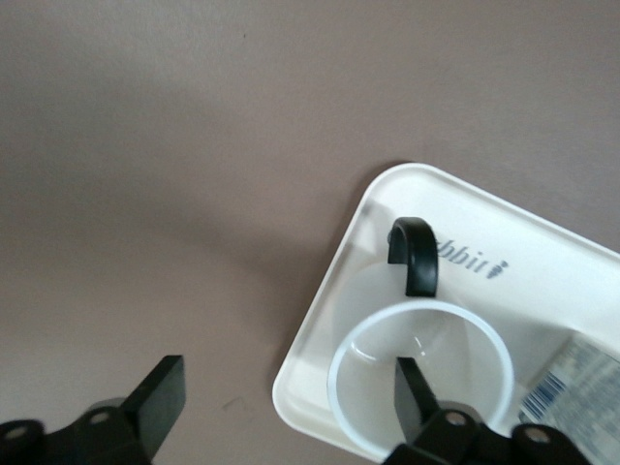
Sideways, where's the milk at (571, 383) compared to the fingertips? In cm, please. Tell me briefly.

19 centimeters to the right, approximately.

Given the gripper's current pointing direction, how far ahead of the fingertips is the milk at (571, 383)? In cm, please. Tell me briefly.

Still 9 centimeters.

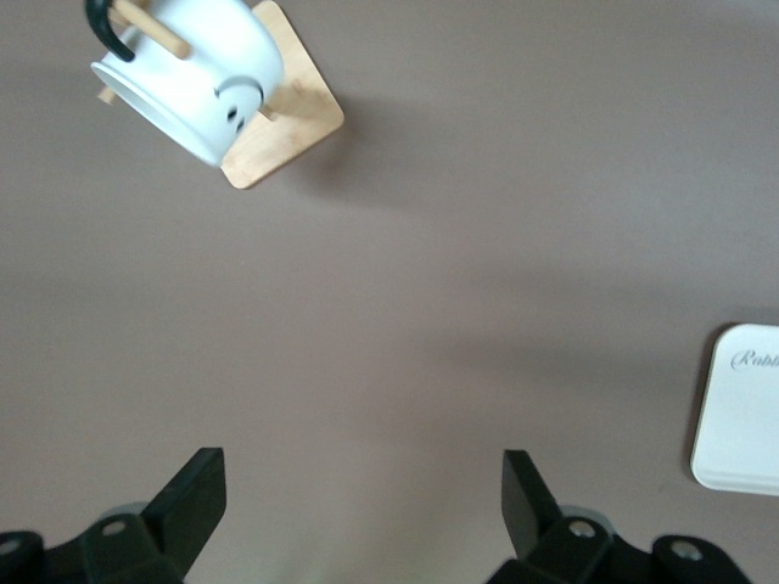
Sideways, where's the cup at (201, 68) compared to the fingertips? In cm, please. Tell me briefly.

10 centimeters to the left, approximately.

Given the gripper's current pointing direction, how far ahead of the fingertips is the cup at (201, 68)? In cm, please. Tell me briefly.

Still 13 centimeters.

